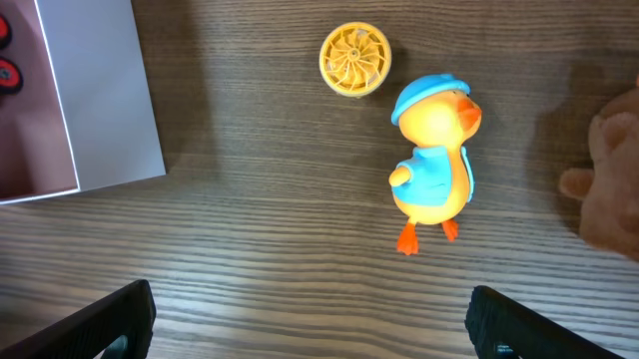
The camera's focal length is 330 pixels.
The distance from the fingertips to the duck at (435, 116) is 15.4 cm.
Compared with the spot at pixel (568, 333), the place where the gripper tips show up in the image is higher.
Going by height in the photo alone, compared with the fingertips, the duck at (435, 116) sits higher.
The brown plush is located 22.0 cm from the end effector's fingertips.
